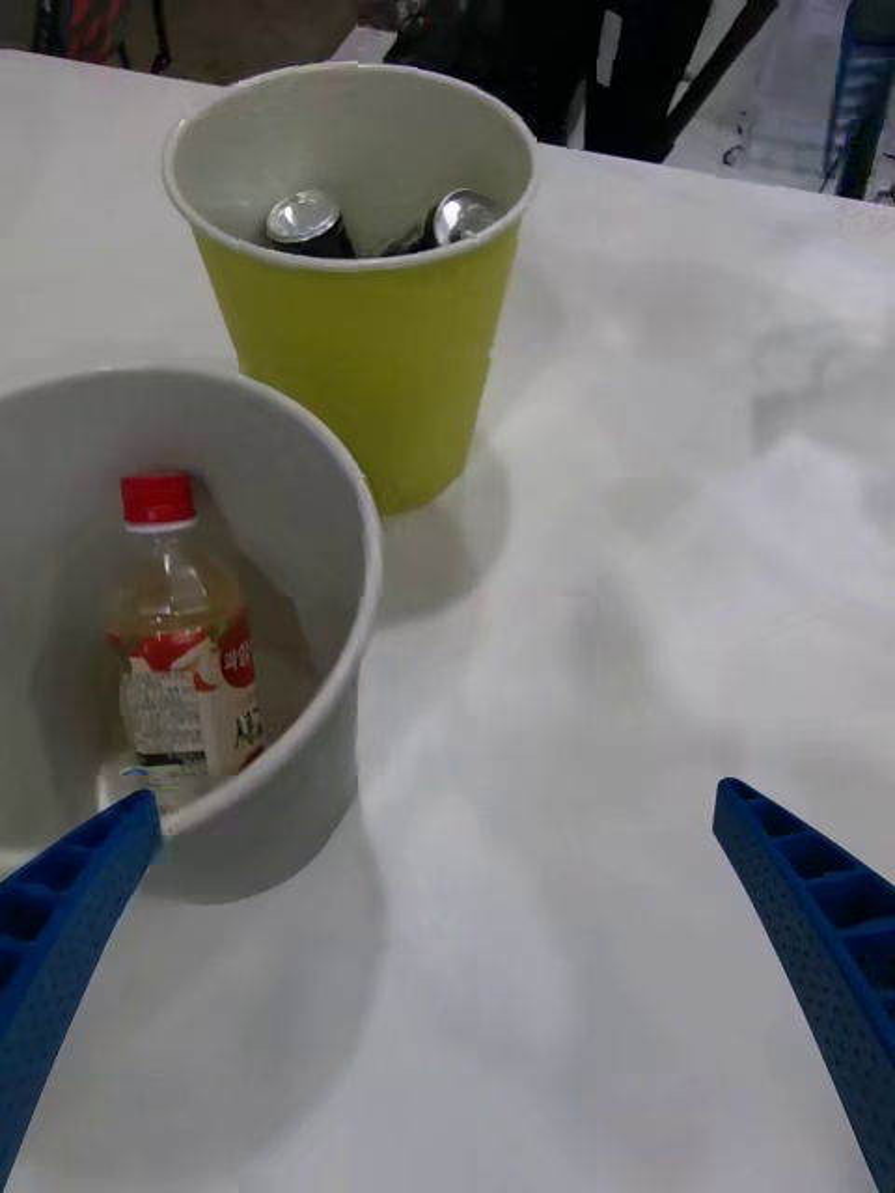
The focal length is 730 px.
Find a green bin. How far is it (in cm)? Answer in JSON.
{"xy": [371, 315], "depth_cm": 38.0}
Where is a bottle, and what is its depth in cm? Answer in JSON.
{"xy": [178, 634], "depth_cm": 33.2}
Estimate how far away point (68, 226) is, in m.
0.726
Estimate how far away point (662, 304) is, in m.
0.697
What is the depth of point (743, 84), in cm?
229.9
